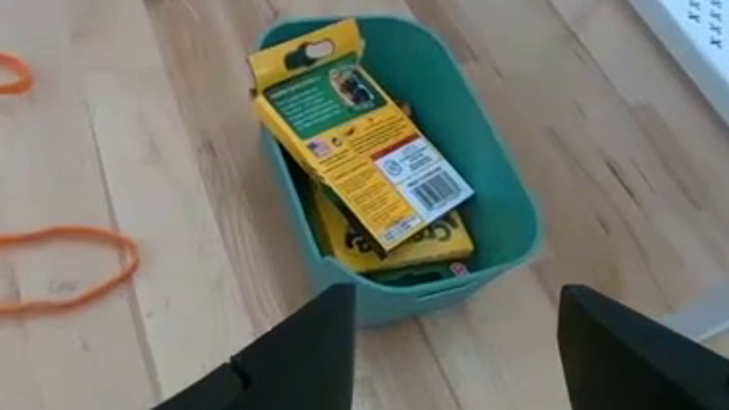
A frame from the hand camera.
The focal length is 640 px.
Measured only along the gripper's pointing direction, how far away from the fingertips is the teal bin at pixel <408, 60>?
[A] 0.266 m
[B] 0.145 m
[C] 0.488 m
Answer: A
